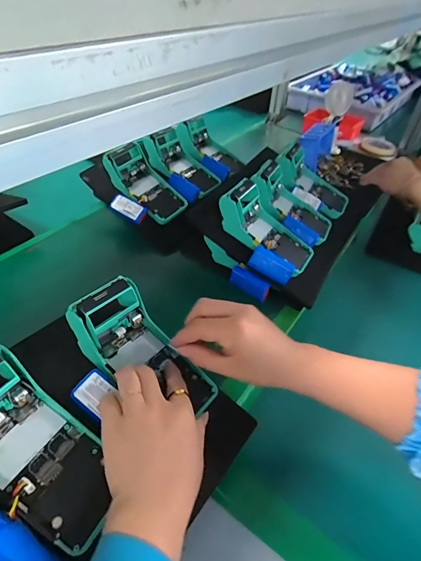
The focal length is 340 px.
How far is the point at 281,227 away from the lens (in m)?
0.59

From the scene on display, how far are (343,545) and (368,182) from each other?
661 millimetres

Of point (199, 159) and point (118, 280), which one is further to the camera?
point (199, 159)

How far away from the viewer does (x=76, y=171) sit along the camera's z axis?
68.7 centimetres

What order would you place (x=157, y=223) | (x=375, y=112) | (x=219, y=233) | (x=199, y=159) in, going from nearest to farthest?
(x=219, y=233), (x=157, y=223), (x=199, y=159), (x=375, y=112)

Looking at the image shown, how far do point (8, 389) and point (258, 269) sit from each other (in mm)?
357

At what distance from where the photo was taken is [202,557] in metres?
0.33

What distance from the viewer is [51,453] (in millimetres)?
300

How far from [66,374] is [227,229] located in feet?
1.05

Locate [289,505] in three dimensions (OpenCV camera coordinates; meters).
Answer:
(0.083, 0.236, 0.361)

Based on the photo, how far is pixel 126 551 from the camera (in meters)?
0.22

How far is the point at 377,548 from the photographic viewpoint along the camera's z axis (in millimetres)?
339

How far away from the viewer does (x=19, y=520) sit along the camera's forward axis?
259mm

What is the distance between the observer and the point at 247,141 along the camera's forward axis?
4.203 feet

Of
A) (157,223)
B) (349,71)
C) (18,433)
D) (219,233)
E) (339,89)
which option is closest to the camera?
(18,433)

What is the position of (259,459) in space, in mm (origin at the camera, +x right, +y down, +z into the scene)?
(55, 200, 385)

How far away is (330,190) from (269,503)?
0.60 m

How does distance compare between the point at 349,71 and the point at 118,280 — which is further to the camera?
the point at 349,71

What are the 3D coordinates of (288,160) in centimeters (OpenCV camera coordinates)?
(14.9, -23.1, 66.1)

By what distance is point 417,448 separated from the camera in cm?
29.0

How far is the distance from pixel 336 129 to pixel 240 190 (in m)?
0.59

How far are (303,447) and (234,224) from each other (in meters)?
0.33
